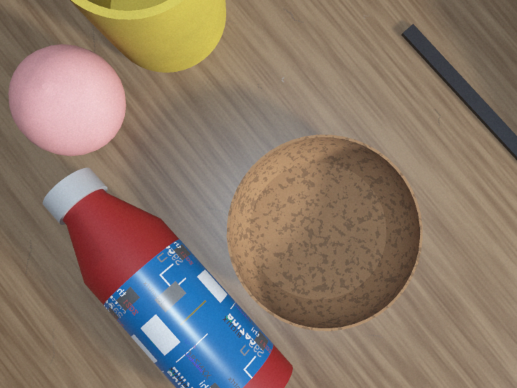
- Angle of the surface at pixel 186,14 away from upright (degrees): 1°
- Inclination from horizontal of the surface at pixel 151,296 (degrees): 4°
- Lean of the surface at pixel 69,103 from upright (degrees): 67°
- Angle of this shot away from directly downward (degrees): 3°
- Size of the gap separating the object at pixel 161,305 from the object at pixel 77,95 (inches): 0.3 inches
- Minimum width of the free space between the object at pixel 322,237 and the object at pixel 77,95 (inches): 2.8 inches
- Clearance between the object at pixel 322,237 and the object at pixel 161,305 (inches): 0.3 inches
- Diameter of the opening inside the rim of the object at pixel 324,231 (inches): 3.8 inches
